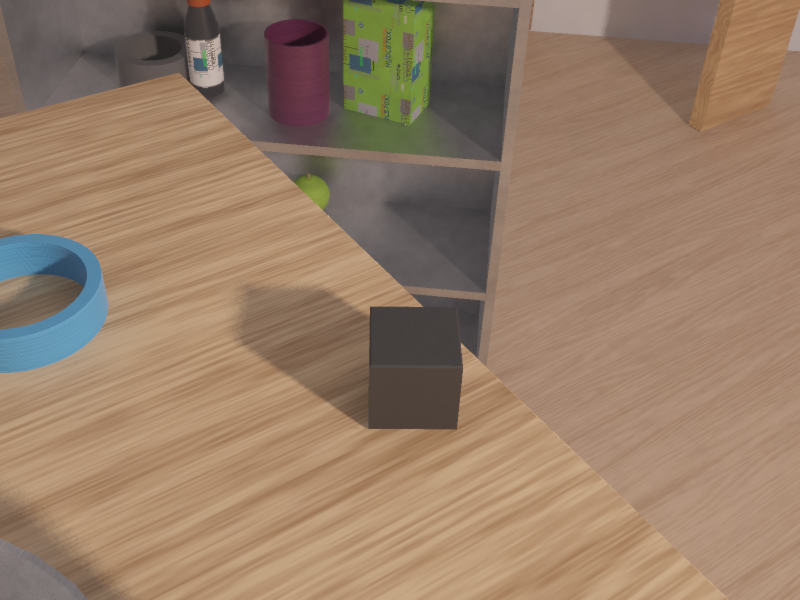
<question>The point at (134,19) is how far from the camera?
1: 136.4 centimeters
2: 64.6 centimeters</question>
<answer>1</answer>
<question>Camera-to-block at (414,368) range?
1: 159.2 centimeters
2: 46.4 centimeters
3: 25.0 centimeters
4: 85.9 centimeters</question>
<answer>2</answer>
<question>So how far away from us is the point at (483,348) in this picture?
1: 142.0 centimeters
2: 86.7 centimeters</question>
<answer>1</answer>
